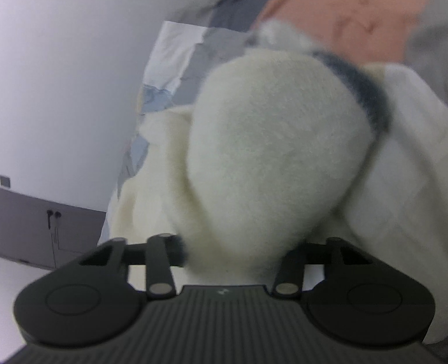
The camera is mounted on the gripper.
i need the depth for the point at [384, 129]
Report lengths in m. Roughly 0.098 metres.
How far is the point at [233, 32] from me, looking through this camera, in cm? It's about 26.5 centimetres away.
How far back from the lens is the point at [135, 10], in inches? Depth: 29.3 inches.
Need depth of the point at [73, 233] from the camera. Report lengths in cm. The point at [73, 233] sits about 138.0 centimetres away.
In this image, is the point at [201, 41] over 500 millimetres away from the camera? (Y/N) N
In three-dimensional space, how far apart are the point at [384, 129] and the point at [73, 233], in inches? About 73.9 inches.
